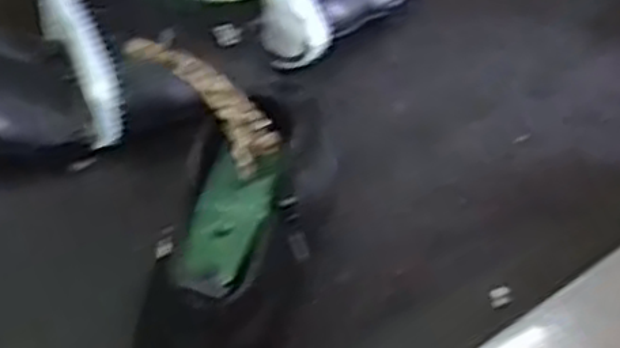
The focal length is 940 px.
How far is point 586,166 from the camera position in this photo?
0.68 metres

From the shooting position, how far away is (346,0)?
0.75 metres

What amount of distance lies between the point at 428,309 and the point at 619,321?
0.10 meters

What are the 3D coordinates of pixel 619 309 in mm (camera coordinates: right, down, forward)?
(173, 76, 551)

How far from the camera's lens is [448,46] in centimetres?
78.7

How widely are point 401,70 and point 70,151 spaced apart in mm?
279

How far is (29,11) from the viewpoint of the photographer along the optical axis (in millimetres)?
733

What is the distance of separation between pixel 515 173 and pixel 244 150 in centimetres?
27.3

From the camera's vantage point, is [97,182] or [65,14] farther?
[65,14]

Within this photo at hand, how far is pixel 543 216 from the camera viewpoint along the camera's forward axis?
63.2cm

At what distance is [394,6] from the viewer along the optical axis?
0.79 meters

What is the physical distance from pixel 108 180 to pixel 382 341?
0.649 feet

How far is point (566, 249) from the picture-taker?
61.8 cm

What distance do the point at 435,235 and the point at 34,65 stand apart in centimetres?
29.3

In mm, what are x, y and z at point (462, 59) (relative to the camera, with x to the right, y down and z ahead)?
(123, -94, 782)

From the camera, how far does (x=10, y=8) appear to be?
0.73 m

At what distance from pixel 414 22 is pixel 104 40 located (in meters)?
0.28

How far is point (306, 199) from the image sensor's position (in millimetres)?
580

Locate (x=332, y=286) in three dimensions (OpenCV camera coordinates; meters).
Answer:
(0.013, 0.067, 0.561)
